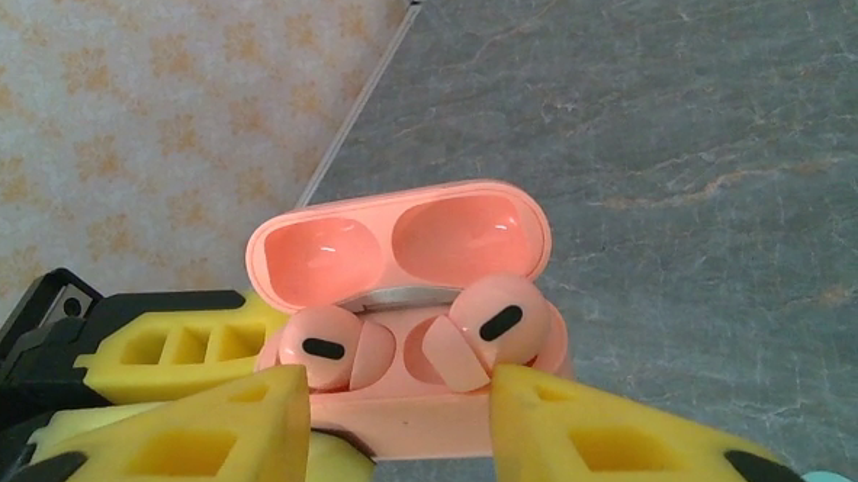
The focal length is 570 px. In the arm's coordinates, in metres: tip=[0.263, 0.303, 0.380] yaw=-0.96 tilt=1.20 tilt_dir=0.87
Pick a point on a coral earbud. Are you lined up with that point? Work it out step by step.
Coral earbud: pixel (343, 352)
Going straight down, the gripper lands at: (441, 409)
Gap right in the image ≈ -0.013 m
Gap up in the image ≈ 0.009 m
Image right, in the arm's axes = (cos(yaw), sin(yaw)) = (cos(-0.96), sin(-0.96)) = (0.574, -0.819)
Image up, in the arm's axes = (-sin(yaw), cos(yaw)) = (0.819, 0.574)
Move = gap right × image right + gap up × image up = -0.013 × (0.574, -0.819) + 0.009 × (0.819, 0.574) = (0.000, 0.016) m
Target = tip + move = (0.263, 0.303) + (0.000, 0.016) = (0.263, 0.319) m
Length of the move = √(0.000² + 0.016²) = 0.016 m
Lined up (within 0.02 m)? 0.016 < 0.02, so yes
